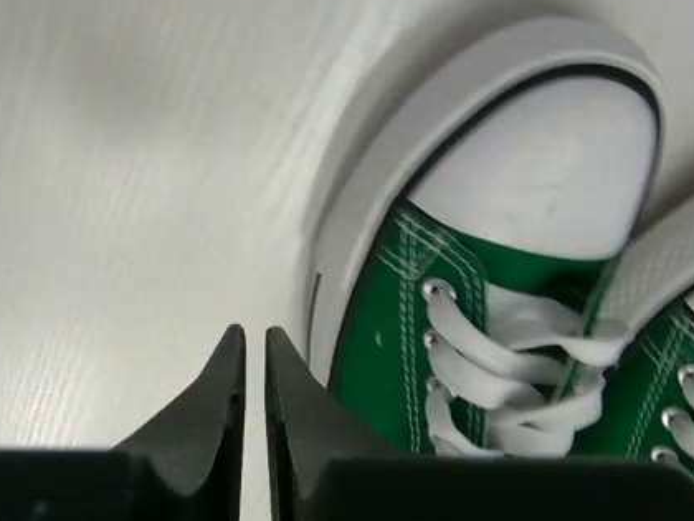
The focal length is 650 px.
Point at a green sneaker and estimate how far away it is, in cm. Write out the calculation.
Pixel: (473, 230)
Endpoints: (329, 209), (614, 255)
Size in pixels = sqrt((614 - 329)**2 + (255 - 209)**2) = 289 px
Real size ~ 8.6 cm
Distance from the camera = focal length * real size / size in pixels = 650 * 8.6 / 289 = 19.3 cm
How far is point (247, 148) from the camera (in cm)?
19.6
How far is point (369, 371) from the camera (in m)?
0.20
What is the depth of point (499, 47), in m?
0.18
